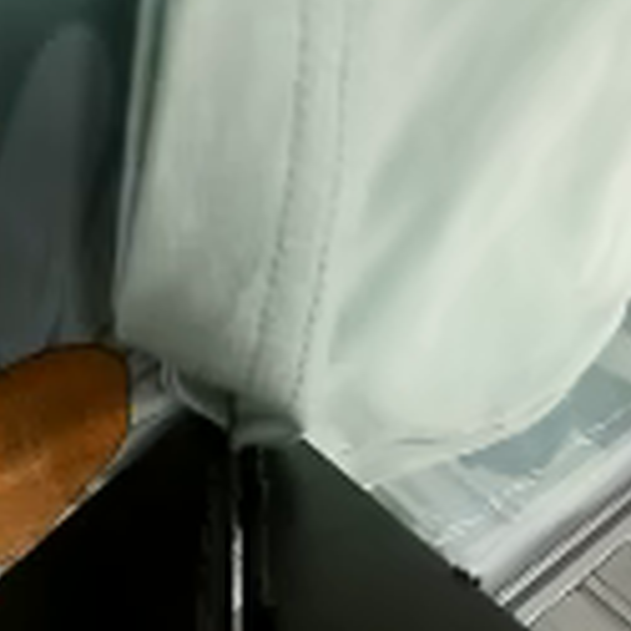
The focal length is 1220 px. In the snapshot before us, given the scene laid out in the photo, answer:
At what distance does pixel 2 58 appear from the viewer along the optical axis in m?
0.102

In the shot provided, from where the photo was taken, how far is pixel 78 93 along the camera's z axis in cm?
11.0

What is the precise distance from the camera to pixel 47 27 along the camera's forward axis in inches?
4.06

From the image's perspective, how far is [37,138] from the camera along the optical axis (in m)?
0.110

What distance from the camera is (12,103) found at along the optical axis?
106mm

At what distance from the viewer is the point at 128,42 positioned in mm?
111

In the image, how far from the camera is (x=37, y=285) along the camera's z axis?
0.121 m

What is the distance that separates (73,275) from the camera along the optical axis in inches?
4.89
